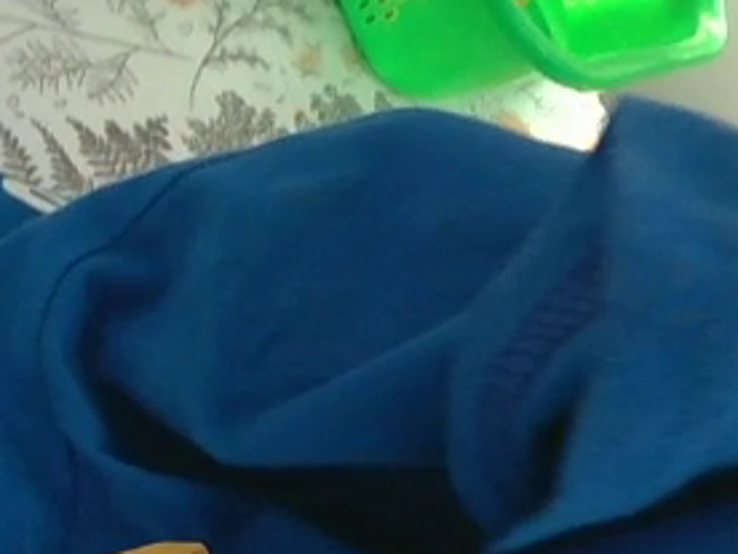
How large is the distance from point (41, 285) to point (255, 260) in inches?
1.45

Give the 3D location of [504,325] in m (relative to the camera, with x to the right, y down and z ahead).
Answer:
(0.016, 0.006, 0.126)

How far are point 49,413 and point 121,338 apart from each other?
1.6cm

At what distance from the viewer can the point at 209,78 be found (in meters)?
0.409

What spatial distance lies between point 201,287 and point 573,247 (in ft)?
0.218

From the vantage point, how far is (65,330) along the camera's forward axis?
0.170 metres

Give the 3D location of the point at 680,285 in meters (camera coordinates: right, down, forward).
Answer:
(0.034, 0.001, 0.111)

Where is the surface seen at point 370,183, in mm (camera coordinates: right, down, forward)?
(0, -14, 160)

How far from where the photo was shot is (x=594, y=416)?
0.378 feet

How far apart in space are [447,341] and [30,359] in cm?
7.2

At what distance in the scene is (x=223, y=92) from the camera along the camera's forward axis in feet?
1.352

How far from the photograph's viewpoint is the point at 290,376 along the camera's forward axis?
159 millimetres

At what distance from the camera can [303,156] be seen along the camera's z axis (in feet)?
0.549

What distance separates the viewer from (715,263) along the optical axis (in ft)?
0.365

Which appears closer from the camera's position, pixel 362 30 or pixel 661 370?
pixel 661 370

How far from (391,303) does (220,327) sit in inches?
1.05

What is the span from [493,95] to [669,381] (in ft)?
1.500

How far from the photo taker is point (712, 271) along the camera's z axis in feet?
0.364

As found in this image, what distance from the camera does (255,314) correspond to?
6.39 inches
